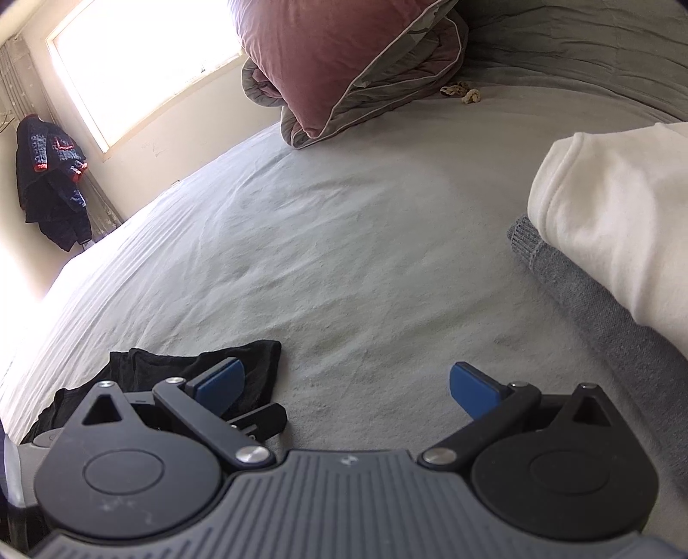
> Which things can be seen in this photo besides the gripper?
There is a bed with a grey sheet, a pinkish-purple cushion, a black cloth, white and grey fabric items, dark clothing hanging up, a curtain and a bright window.
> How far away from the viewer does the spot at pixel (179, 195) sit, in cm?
90.7
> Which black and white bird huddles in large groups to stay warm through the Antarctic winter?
The emperor penguin huddles in large groups to keep warm.
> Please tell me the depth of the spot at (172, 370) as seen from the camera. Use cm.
25.6
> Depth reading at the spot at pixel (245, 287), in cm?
31.1
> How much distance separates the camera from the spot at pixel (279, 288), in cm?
28.4
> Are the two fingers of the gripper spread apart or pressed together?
The two fingers are spread apart.
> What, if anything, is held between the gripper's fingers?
Nothing
